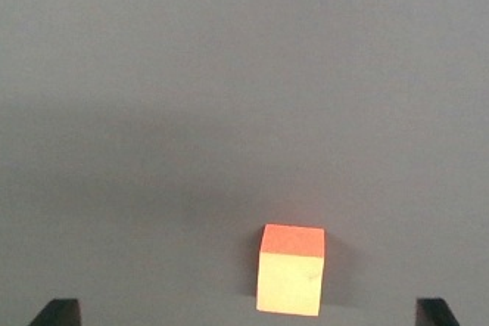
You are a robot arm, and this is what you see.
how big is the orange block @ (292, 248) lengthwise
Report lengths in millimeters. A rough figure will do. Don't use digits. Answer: eighty-five millimetres
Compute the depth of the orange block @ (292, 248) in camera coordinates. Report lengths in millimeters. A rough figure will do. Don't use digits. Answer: five hundred forty millimetres
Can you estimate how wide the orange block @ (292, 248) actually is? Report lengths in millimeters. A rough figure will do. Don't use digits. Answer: fifty-seven millimetres
